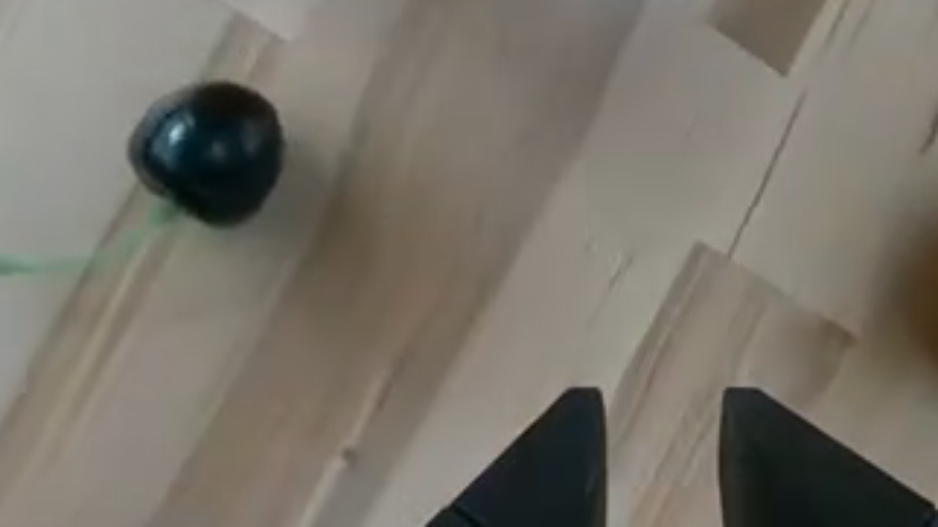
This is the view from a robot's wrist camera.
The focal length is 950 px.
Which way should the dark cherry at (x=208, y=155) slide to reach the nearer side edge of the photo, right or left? Left.
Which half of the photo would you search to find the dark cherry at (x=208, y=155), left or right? Left.
